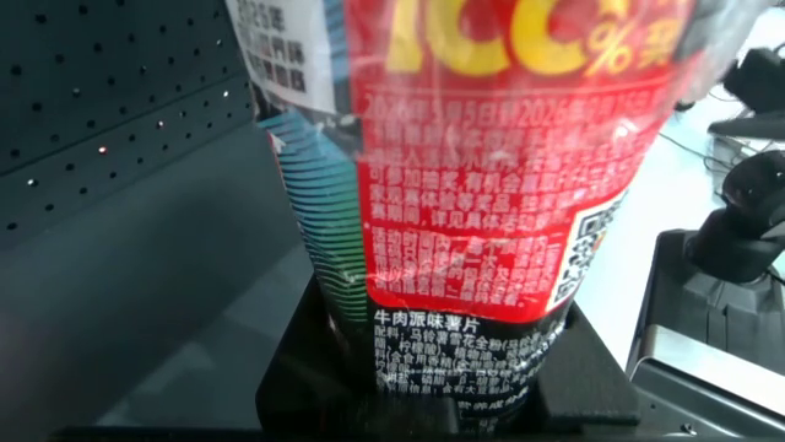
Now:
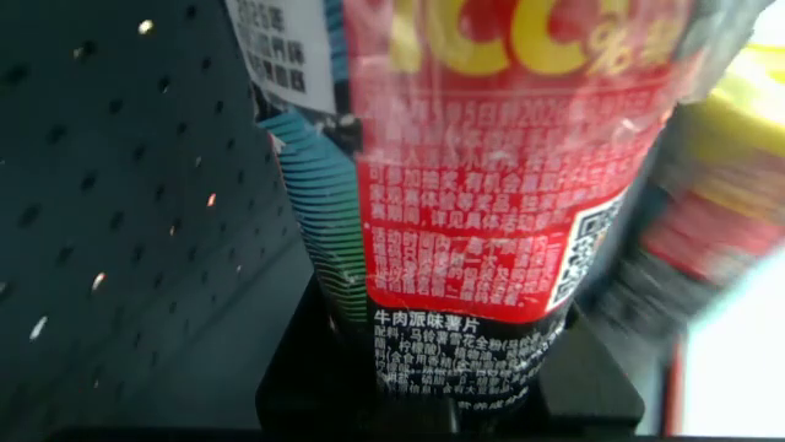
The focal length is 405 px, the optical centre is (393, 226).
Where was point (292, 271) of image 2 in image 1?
[206, 153]
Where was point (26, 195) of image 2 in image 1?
out of view
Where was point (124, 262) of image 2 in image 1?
[56, 77]
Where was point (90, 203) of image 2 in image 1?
[32, 18]
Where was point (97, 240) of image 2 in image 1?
[36, 49]
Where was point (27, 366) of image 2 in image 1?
out of view
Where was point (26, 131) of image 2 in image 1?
out of view
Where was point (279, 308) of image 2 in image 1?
[189, 175]
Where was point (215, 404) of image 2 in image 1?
[122, 225]
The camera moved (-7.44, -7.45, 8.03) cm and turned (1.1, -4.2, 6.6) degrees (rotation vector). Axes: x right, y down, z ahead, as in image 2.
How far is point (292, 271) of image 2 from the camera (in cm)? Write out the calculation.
Same point in image 1: (206, 153)
Lens distortion: small
Corrected for the turn = (206, 153) rotated by (-1.1, 4.2, -6.6) degrees = (235, 183)
Disparity in y = 183 - 271 = -88 px
Pixels from centre = 183 - 226 = -43 px
Depth = (focal length * move down - pixels from centre * move ahead) / disparity = (405 * (-7.45) - (-43) * 8.03) / (-88) = (-3017.25 - (-345.29)) / (-88) = -2671.96 / (-88) = 30.4 cm
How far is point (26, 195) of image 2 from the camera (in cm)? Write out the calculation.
Same point in image 1: out of view, so can't triangulate
Estimated depth ~ 12.4 cm
